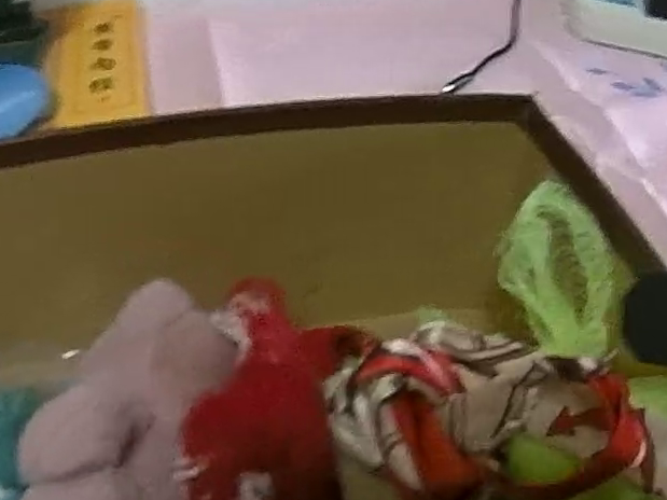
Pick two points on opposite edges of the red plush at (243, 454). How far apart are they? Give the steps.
Real size ≈ 3.9 cm
Edge pixels: (180, 454), (336, 454)
Apparent size = 336 - 180 = 156 px
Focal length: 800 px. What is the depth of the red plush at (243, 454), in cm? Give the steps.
Depth = focal length × real size / apparent size = 800 × 3.9 / 156 = 20.0 cm
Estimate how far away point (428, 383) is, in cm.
20.2
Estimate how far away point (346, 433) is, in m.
0.202
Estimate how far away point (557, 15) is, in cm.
57.7
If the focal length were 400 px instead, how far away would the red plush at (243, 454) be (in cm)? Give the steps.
Depth = focal length × real size / apparent size = 400 × 3.9 / 156 = 10.0 cm
